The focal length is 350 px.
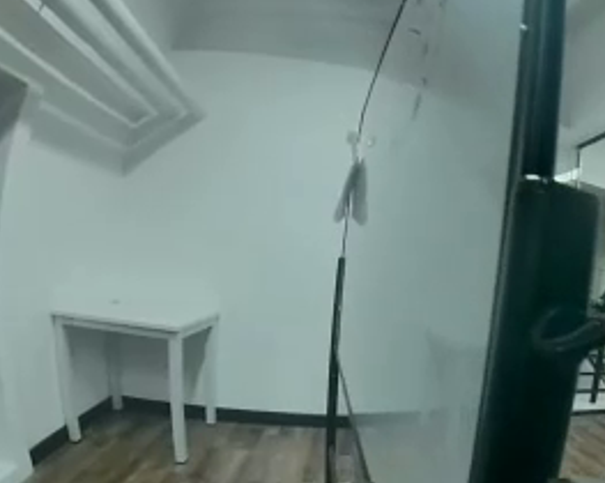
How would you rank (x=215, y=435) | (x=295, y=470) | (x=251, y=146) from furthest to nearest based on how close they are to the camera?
(x=251, y=146) → (x=215, y=435) → (x=295, y=470)

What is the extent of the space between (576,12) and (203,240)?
11.129 feet

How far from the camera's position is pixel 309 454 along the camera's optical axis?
6.308ft

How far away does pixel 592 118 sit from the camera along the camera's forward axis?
202.6cm

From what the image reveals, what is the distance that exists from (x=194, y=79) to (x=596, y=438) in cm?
400.8

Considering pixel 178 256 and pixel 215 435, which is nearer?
pixel 215 435

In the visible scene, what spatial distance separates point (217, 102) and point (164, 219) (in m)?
0.858

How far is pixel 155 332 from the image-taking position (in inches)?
74.29

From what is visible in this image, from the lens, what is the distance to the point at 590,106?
2067 mm

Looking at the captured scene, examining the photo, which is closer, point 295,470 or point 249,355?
point 295,470

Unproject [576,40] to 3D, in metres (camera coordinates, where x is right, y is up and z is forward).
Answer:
(2.142, 1.965, 2.311)

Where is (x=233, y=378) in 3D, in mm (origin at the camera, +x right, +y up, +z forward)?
(-513, -903, 2406)

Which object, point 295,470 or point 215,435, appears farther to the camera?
point 215,435

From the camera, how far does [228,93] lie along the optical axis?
258.8 cm

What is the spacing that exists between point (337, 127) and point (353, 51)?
66.5 cm

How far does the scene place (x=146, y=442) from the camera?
2.051 m

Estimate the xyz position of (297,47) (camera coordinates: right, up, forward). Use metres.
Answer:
(-0.116, 1.434, 2.639)

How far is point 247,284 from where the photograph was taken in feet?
8.014

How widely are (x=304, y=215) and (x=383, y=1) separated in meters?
1.825

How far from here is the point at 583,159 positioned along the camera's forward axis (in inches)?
89.43

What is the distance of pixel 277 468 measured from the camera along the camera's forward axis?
1.783m

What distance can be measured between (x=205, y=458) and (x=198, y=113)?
2.183 m

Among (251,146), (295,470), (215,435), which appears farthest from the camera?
(251,146)
